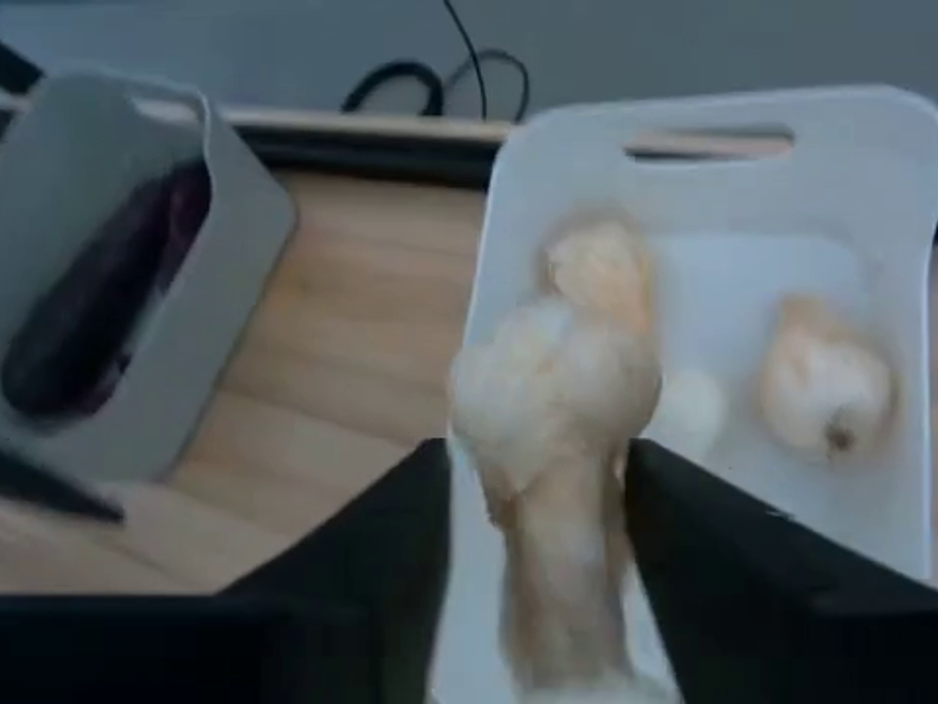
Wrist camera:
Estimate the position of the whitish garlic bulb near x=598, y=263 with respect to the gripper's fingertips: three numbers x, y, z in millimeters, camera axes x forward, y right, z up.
(139, 34, 55)
